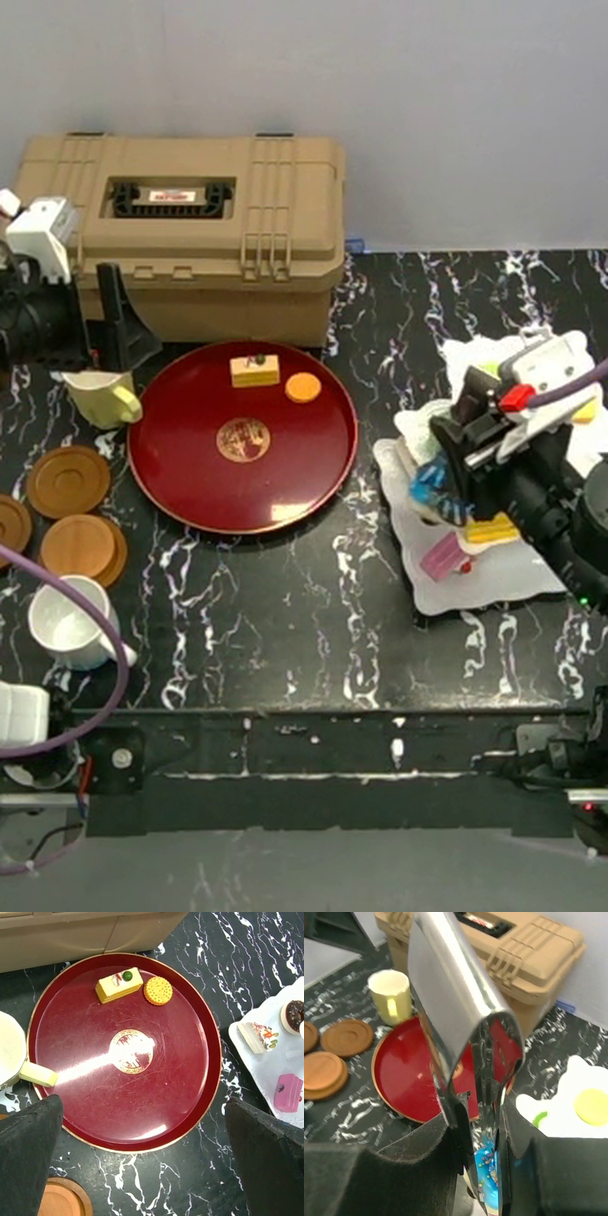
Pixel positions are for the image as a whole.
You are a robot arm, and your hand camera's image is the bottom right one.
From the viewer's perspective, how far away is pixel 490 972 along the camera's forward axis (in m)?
0.534

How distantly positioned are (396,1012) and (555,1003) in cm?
41.7

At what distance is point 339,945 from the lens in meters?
0.352

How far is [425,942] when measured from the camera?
3.29 inches

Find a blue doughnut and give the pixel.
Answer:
(486, 1169)

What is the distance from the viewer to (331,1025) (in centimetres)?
69.2

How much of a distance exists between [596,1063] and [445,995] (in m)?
0.649

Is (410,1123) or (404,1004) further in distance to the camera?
(404,1004)

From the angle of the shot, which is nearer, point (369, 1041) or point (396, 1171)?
point (396, 1171)

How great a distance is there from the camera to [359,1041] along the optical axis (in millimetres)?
655

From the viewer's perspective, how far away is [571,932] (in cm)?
56.8

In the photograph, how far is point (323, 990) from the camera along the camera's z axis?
0.766 meters

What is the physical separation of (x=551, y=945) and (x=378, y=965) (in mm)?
512

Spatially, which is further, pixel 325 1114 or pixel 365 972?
pixel 365 972

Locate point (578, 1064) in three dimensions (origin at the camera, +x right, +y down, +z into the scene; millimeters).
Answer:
(142, 0, 300)

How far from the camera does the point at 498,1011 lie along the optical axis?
0.069m

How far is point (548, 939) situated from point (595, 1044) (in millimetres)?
288

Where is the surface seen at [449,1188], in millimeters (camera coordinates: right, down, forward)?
(-1, 34, 76)
